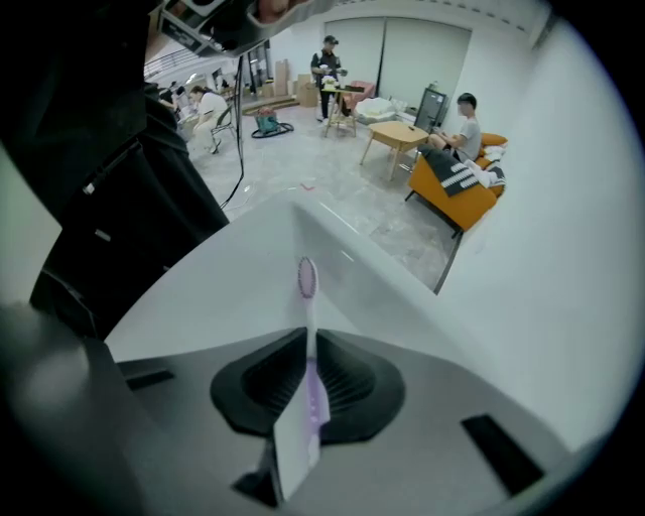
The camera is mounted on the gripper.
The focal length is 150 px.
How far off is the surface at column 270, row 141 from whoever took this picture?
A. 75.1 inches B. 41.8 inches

A

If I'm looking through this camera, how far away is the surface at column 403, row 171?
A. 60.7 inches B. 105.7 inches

A

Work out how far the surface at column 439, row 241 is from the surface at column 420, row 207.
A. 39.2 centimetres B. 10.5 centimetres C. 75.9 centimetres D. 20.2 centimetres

A

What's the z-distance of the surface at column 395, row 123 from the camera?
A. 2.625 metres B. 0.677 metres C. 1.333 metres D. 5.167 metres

C

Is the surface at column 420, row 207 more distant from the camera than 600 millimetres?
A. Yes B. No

A

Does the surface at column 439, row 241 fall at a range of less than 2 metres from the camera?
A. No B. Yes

B

